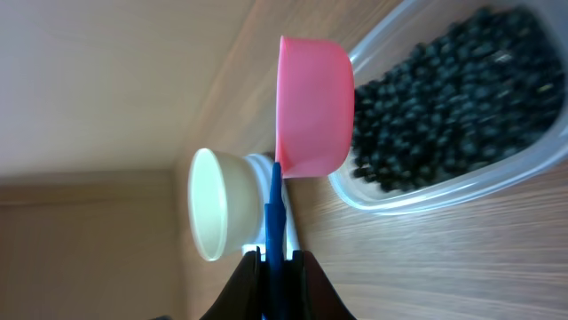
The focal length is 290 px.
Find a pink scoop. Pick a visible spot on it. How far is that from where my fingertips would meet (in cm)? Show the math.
Where the fingertips would meet: at (280, 265), depth ≈ 9.5 cm
Pink scoop: at (314, 88), depth ≈ 12.8 cm
Forward = object depth - fingertip depth = 12.8 - 9.5 = 3.3 cm
Right of the fingertips ≈ 1.5 cm
Down from the fingertips ≈ -6.6 cm
Total distance = sqrt(forward^2 + right^2 + down^2) = sqrt(3.3^2 + 1.5^2 + (-6.6)^2) = 7.5 cm
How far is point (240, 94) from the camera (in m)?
0.558
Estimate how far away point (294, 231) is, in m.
0.399
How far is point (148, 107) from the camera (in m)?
0.738
